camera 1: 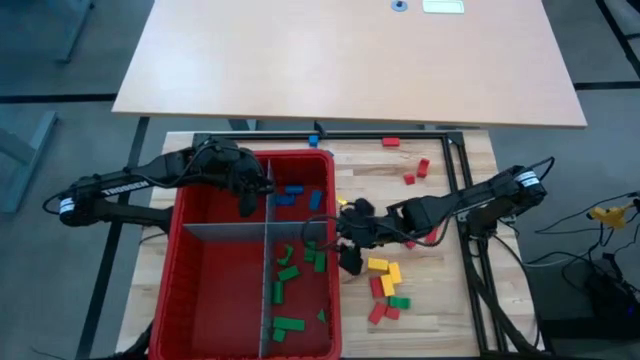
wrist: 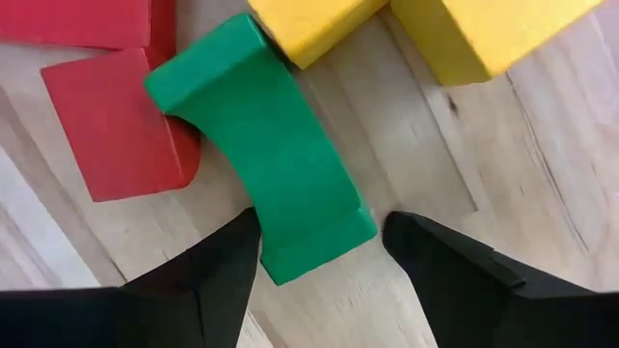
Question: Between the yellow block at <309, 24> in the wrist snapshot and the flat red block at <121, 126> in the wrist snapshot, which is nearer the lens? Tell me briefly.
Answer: The yellow block, by the look of it.

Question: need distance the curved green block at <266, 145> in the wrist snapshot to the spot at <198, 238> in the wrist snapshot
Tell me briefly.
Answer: About 4.9 centimetres, straight-line.

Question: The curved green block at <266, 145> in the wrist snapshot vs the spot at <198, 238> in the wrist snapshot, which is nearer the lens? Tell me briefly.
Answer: The curved green block at <266, 145> in the wrist snapshot is in front.

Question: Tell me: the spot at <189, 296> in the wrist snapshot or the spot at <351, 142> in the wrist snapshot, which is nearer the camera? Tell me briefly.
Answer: The spot at <189, 296> in the wrist snapshot is closer.

